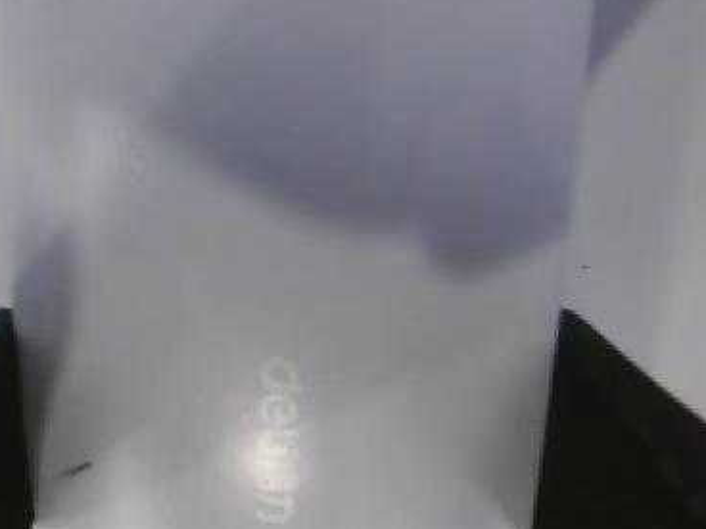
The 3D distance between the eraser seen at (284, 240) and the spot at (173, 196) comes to 0.5 inches.
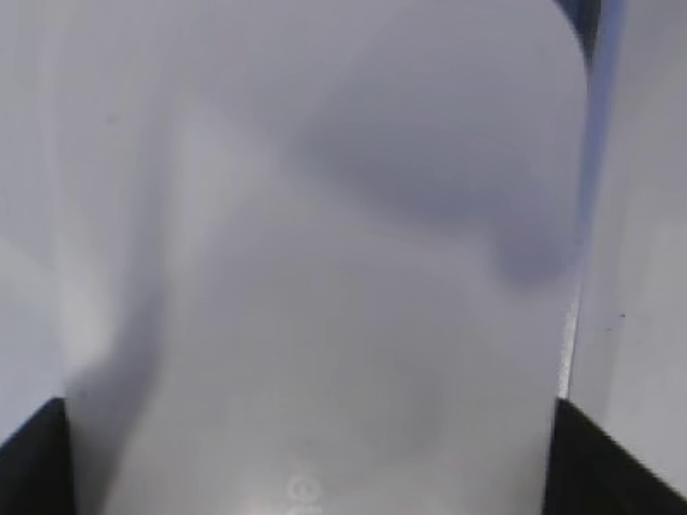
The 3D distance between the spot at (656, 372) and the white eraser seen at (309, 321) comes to 5.7 inches.
